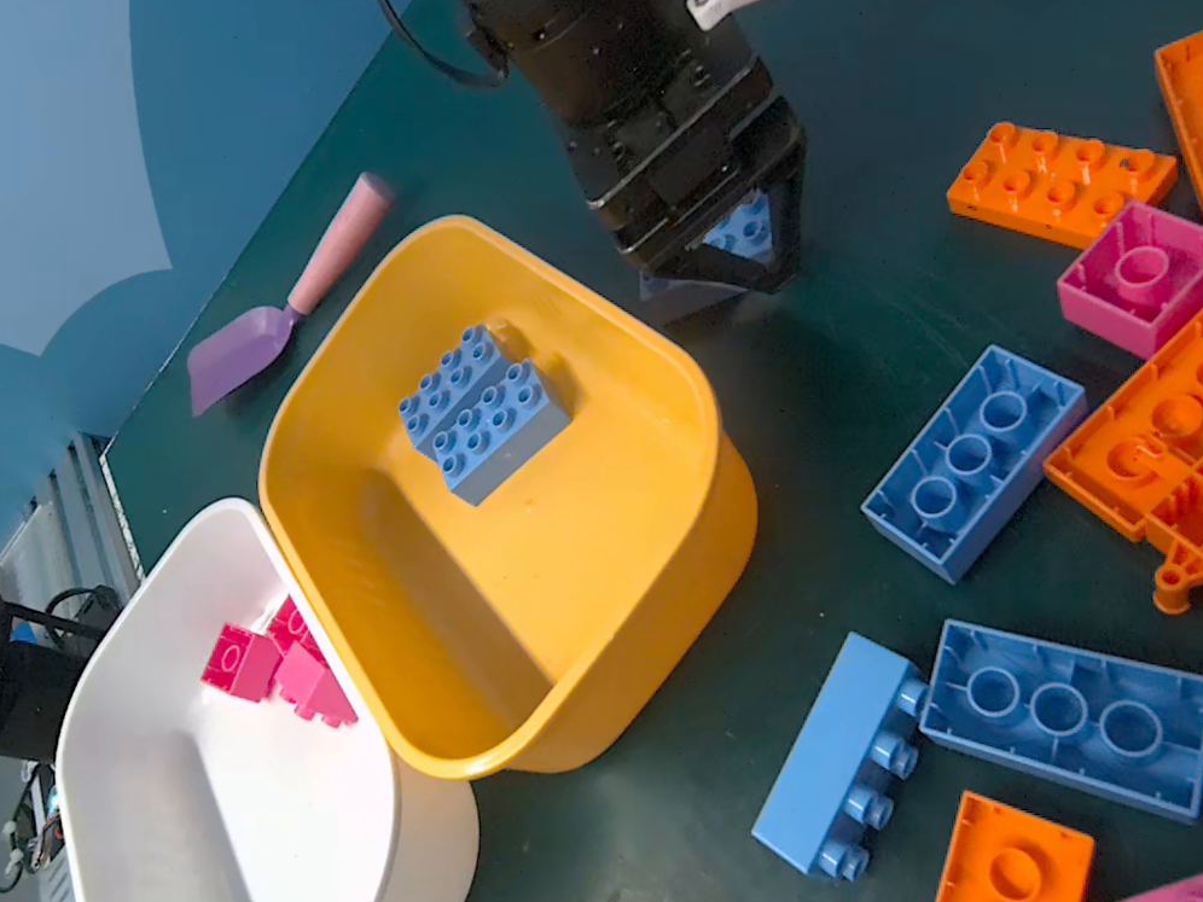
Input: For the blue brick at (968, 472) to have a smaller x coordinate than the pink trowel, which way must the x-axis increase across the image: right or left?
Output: left
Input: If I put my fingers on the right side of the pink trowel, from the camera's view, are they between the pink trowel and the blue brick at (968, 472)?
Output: yes
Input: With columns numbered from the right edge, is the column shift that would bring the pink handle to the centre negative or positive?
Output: negative
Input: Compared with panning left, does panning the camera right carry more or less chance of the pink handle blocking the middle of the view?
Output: less
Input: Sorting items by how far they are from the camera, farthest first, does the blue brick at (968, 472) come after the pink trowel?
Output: yes
